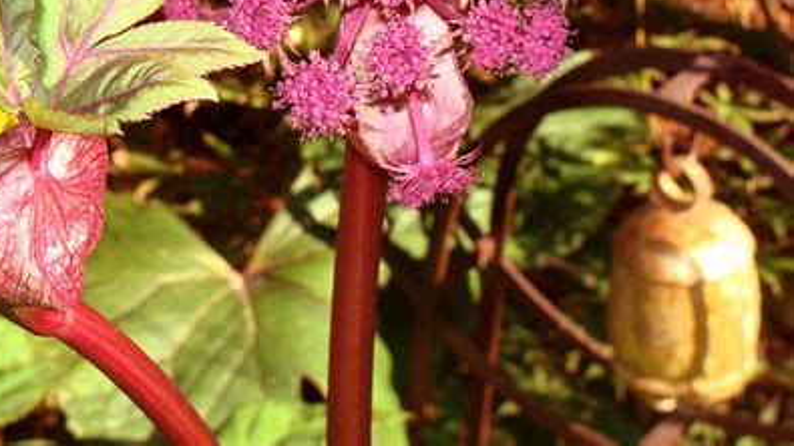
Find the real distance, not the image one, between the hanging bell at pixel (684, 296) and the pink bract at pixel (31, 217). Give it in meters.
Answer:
~0.416m
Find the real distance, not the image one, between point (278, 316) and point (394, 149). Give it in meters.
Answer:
~0.509m
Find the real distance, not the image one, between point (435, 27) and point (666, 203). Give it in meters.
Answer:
~0.345m
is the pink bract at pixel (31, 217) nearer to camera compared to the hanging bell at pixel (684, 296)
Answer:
yes
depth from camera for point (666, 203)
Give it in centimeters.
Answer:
~82.7cm
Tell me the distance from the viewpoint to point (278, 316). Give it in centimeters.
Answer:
~100.2cm
